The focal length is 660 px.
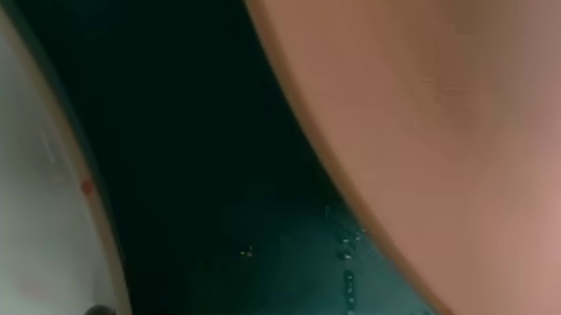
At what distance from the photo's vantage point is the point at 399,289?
3.73 inches

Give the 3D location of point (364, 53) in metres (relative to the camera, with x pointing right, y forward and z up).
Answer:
(0.009, 0.081, 0.012)

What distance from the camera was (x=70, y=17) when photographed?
7.9 cm

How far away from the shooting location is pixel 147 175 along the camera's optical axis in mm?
88

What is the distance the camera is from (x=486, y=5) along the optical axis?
7.8 cm

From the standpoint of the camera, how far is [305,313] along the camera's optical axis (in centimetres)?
9.1

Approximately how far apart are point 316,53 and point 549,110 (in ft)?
0.09

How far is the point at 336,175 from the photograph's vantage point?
0.09 meters

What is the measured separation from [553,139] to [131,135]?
5.0 cm

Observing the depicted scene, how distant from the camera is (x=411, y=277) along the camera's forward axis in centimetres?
9.4

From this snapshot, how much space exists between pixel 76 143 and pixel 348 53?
3.7 cm

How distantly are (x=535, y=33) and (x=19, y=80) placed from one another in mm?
61

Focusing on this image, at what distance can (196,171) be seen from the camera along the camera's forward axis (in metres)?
0.09

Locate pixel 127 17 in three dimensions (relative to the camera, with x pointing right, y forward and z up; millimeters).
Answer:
(-19, 79, 17)

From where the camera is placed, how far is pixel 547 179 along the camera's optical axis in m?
0.09

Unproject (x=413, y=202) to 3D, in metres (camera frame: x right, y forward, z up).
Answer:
(0.016, 0.090, -0.005)
